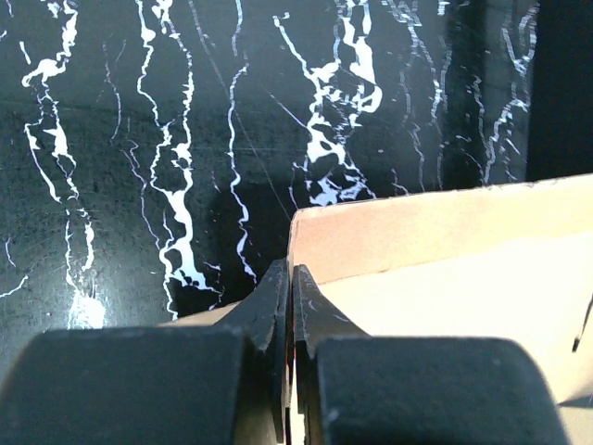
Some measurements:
(1) I'd like the distance from the camera to the point at (74, 287). Roughly is fine.
Solution: 0.20 m
(2) The point at (116, 157) — depth? Roughly is fine.
Solution: 0.21 m
(3) Of the two, the point at (343, 103) and the point at (154, 39), which one is farther back?
Solution: the point at (343, 103)
(4) In this picture, how far from the camera is the paper box at pixel (445, 279)? Roughly is fine.
Solution: 0.23 m
(5) Depth reading at the point at (232, 68)? Roughly is fine.
Solution: 0.22 m
